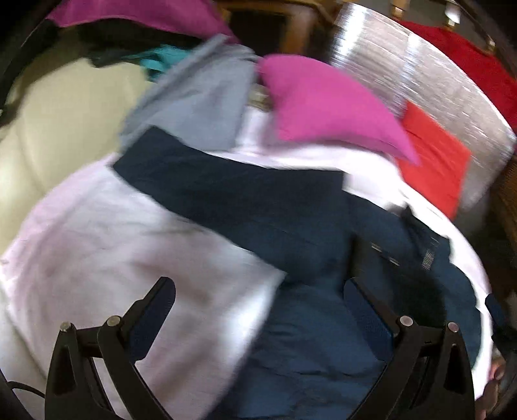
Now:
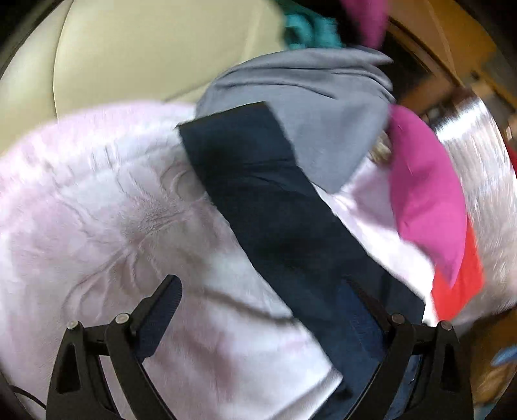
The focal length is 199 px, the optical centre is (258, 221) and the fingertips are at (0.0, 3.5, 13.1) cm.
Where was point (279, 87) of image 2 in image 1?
[157, 111]
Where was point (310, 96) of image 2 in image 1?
[180, 102]
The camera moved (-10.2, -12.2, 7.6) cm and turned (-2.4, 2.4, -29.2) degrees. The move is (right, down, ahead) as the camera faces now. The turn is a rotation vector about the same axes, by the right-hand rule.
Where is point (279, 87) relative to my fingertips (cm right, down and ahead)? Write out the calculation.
Same point in image 1: (157, 111)
Lens distortion: too large to triangulate
Depth ≈ 20.7 cm
Right of the camera ≈ 2.7 cm
Down from the camera ≈ -16.7 cm
Offset = (right, down, depth) − fingertips = (2.7, -16.7, 20.7) − (0.0, 3.5, 13.1) = (2.7, -20.2, 7.6) cm
Between the fingers? no
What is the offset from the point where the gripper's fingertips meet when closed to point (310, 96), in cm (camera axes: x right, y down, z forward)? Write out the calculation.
Same point in image 1: (180, 102)
Lens distortion: too large to triangulate
Depth ≈ 22.0 cm
Right of the camera ≈ 7.0 cm
Down from the camera ≈ -16.7 cm
Offset = (right, down, depth) − fingertips = (7.0, -16.7, 22.0) − (0.0, 3.5, 13.1) = (7.0, -20.2, 8.9) cm
Between the fingers? no
